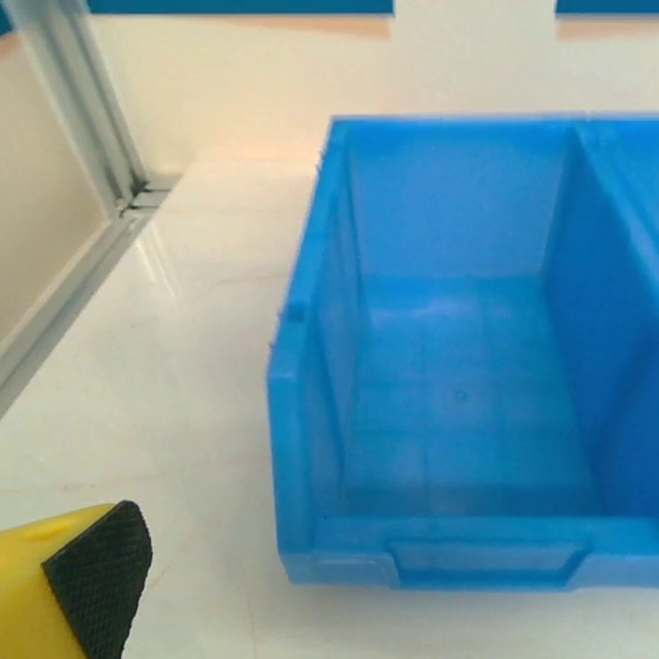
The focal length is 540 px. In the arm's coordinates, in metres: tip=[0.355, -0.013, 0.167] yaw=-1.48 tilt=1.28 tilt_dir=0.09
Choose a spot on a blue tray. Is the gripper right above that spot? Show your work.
Blue tray: at (426, 549)
Where the gripper would land: below the image
Offset right in the image ≈ 0.007 m
Offset up in the image ≈ 0.045 m
Image right, in the arm's axes = (cos(yaw), sin(yaw)) = (cos(-1.48), sin(-1.48)) = (0.091, -0.996)
Image up, in the arm's axes = (-sin(yaw), cos(yaw)) = (0.996, 0.091)
Move = offset right × image right + offset up × image up = 0.007 × (0.091, -0.996) + 0.045 × (0.996, 0.091) = (0.045, -0.003) m
Target = tip + move = (0.355, -0.013) + (0.045, -0.003) = (0.400, -0.016) m
Distance to move = √(0.045² + (-0.003)²) = 0.045 m
Lined up (within 0.02 m)? 0.045 ≥ 0.02, so no
